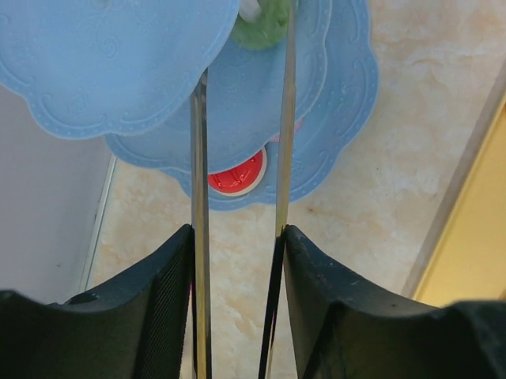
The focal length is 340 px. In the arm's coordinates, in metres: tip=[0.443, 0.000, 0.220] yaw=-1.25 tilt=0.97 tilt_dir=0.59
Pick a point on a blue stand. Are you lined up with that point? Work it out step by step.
Blue stand: at (96, 71)
Where the gripper would land if lowered vertically: (312, 219)
Offset right in the image ≈ -0.071 m
Offset up in the image ≈ 0.078 m
Image right, in the arm's axes = (cos(yaw), sin(yaw)) = (cos(-1.25), sin(-1.25)) = (0.315, -0.949)
Image up, in the arm's axes = (-sin(yaw), cos(yaw)) = (0.949, 0.315)
Move = offset right × image right + offset up × image up = -0.071 × (0.315, -0.949) + 0.078 × (0.949, 0.315) = (0.052, 0.092) m
New position = tip + move = (0.443, 0.000) + (0.052, 0.092) = (0.495, 0.092) m
Length of the move = √(0.052² + 0.092²) = 0.106 m
Lined up (within 0.02 m)? 0.106 ≥ 0.02, so no
